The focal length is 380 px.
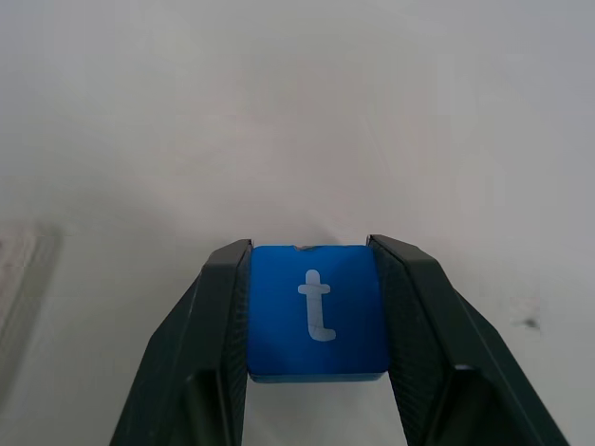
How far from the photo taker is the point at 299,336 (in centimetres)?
8.5

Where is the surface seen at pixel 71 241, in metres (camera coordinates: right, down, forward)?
(-0.073, 0.006, 0.119)

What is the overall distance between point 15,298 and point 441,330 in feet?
0.387

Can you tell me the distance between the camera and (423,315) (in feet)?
0.212

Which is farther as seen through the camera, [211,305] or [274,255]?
[274,255]

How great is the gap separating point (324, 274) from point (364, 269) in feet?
0.034

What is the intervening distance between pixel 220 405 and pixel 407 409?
3.6cm

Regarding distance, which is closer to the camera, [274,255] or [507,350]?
[507,350]

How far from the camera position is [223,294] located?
6.8 centimetres

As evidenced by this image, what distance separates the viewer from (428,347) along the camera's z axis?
0.063 meters

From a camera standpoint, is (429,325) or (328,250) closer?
(429,325)

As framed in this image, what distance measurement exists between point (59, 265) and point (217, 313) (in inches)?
3.07

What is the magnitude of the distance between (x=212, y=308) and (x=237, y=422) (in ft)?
0.078

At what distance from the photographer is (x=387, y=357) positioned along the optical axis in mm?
83

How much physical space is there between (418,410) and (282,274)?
0.042m

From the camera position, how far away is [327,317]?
87 millimetres

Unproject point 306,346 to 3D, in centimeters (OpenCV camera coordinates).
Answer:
(0.2, 2.8, 8.4)

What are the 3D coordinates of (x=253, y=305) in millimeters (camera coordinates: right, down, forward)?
(-10, 19, 88)

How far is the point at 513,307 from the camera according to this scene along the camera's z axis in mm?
114

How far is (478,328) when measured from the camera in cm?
6.4

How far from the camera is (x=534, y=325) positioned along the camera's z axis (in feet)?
0.365
